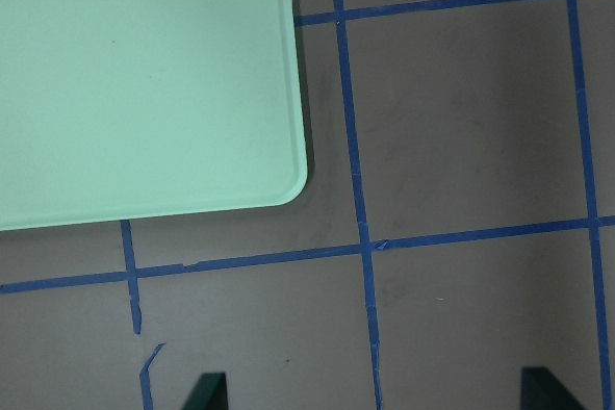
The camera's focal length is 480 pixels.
lateral delta fingertips to the tray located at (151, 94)
(Unit: centimetres)
Close to 20.3 cm left.
Tell me how much farther the gripper must advance to line up with the tray. (Unit: centimetres)
Something like 34.7 cm.
